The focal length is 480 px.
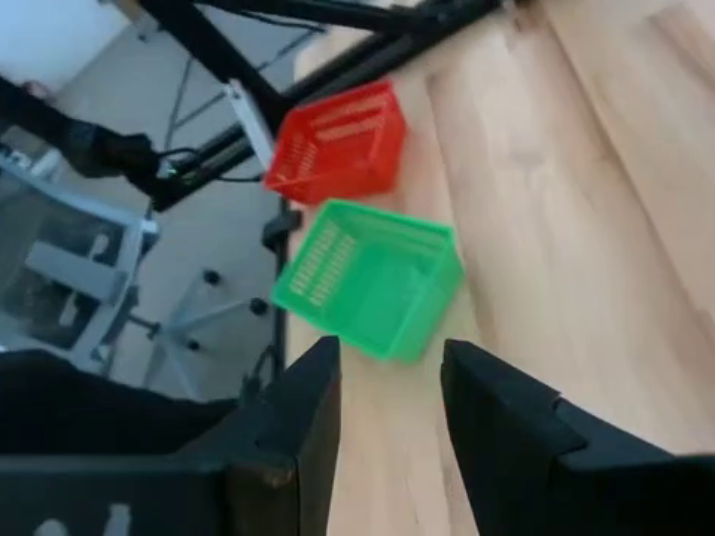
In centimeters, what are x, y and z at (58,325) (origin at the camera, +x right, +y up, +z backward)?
(-85.1, -16.4, -135.6)

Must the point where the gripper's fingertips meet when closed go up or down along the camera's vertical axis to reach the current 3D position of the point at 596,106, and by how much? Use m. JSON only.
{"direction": "up", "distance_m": 0.157}

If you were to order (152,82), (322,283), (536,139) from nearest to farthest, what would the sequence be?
(536,139)
(322,283)
(152,82)

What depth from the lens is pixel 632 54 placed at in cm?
41.9

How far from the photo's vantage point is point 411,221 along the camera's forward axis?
1.298 feet

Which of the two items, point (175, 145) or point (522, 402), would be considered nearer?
point (522, 402)

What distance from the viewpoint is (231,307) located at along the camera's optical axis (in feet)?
5.946

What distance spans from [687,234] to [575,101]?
164 mm

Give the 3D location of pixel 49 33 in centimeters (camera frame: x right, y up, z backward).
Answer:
(-300.9, 229.6, -466.3)

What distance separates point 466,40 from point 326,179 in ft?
0.765

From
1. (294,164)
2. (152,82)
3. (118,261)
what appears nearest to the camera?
(294,164)

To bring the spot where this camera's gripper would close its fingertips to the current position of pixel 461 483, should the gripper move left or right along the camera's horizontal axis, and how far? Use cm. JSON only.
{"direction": "right", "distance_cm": 6.3}

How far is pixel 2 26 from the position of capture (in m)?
4.508

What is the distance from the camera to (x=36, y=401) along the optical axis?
684mm

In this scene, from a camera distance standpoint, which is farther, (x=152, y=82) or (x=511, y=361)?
(x=152, y=82)

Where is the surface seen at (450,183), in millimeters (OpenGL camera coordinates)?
(89, 81, -468)

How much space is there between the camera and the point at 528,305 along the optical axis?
36.7 centimetres

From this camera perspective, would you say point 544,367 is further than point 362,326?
No

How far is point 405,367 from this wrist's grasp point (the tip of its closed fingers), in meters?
0.302

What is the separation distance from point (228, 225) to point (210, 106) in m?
1.187

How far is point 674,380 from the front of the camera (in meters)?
0.293

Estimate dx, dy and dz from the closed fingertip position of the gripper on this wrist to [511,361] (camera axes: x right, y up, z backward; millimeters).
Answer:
(104, -49, -245)

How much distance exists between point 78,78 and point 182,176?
5488 mm

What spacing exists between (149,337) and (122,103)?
111.01 inches

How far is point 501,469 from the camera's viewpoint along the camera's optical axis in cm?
7.6

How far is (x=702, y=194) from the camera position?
334 mm

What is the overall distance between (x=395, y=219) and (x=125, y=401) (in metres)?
0.687
